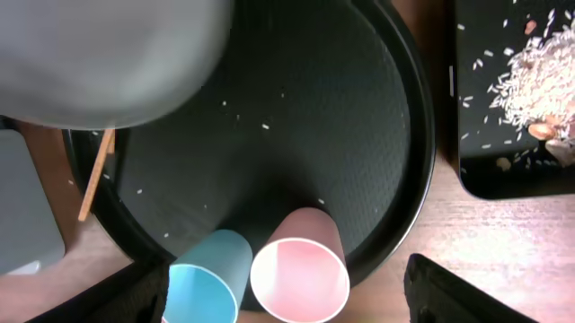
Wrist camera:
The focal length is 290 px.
[request] Hand placement for shoving the blue cup at <210, 270> away from the gripper: right or left side of it, from the camera's view?
[A] right
[B] left
[reply] [A]
[request] Which way in the image would the pink cup at <300, 277> need to slide to cover the blue cup at <210, 270>, right or left?
[A] left
[B] right
[reply] [A]
